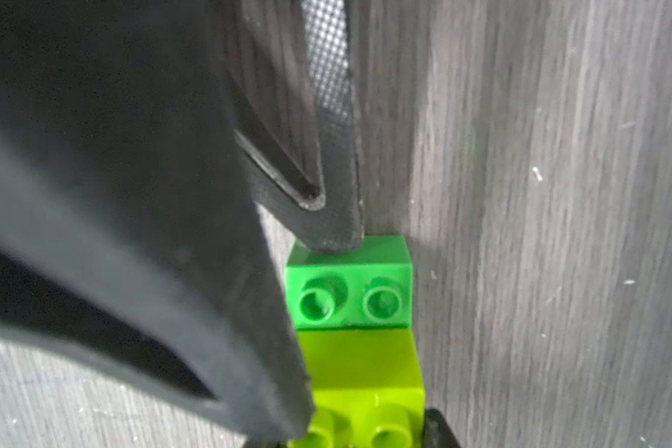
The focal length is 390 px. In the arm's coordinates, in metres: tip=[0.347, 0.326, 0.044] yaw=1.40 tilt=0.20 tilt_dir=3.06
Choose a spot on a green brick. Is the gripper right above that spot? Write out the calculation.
Green brick: pixel (344, 291)
Going straight down, the gripper lands at: (369, 427)
Gap right in the picture ≈ -0.007 m
Gap up in the picture ≈ 0.029 m
Picture right, in the arm's axes = (cos(yaw), sin(yaw)) = (cos(1.40), sin(1.40)) = (0.170, 0.985)
Picture up, in the arm's axes = (-sin(yaw), cos(yaw)) = (-0.985, 0.170)
Move = gap right × picture right + gap up × picture up = -0.007 × (0.170, 0.985) + 0.029 × (-0.985, 0.170) = (-0.030, -0.002) m
Target = tip + move = (0.347, 0.326) + (-0.030, -0.002) = (0.317, 0.324) m
Distance to move = √((-0.030)² + (-0.002)²) = 0.030 m
Lined up (within 0.02 m)? 0.030 ≥ 0.02, so no
